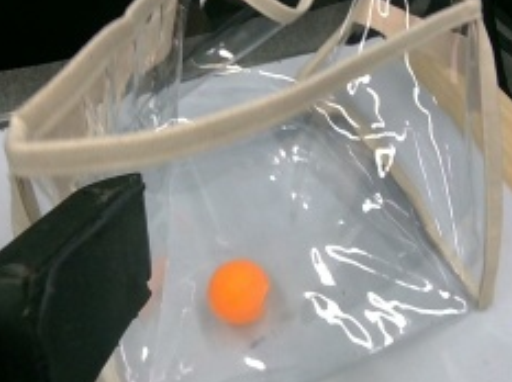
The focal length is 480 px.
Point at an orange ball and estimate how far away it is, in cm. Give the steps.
Location: (238, 293)
Edge pixels: (238, 260), (238, 326)
Span in pixels = 326 - 260 = 66 px
Physical span ≈ 4.4 cm
Distance from the camera = focal length * physical span / span in pixels = 480 * 4.4 / 66 = 32.0 cm
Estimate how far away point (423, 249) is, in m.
0.36
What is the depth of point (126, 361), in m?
0.30
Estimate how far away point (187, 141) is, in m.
0.14
